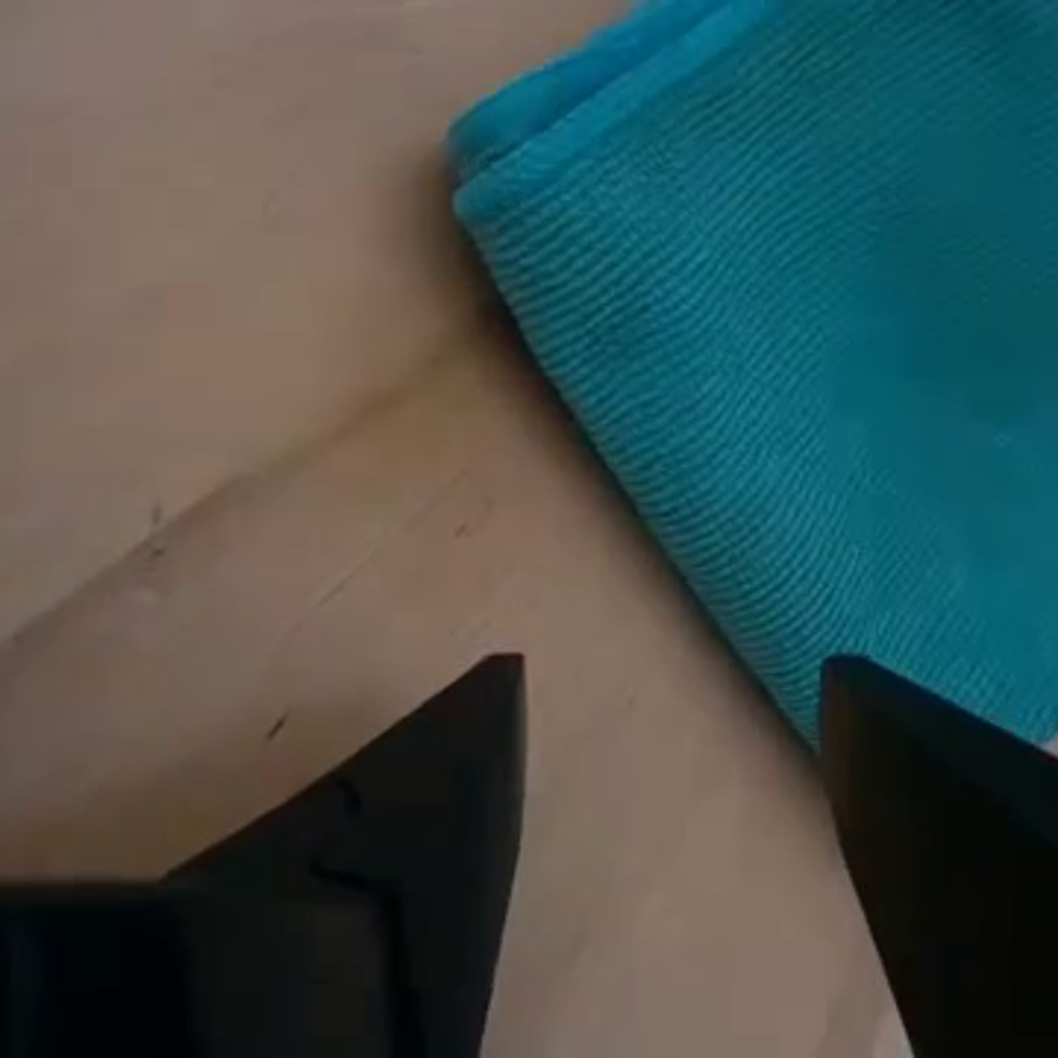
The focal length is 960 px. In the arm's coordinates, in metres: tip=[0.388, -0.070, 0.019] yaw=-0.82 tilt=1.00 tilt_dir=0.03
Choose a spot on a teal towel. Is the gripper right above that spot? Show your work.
Teal towel: at (889, 233)
Going straight down, the gripper lands at: (580, 722)
Gap right in the image ≈ 0.031 m
Gap up in the image ≈ 0.073 m
Image right, in the arm's axes = (cos(yaw), sin(yaw)) = (cos(-0.82), sin(-0.82)) = (0.682, -0.731)
Image up, in the arm's axes = (-sin(yaw), cos(yaw)) = (0.731, 0.682)
Move = gap right × image right + gap up × image up = 0.031 × (0.682, -0.731) + 0.073 × (0.731, 0.682) = (0.075, 0.027) m
Goal = tip + move = (0.388, -0.070) + (0.075, 0.027) = (0.463, -0.043) m
Distance to move = √(0.075² + 0.027²) = 0.080 m
Lined up (within 0.02 m)? 0.080 ≥ 0.02, so no
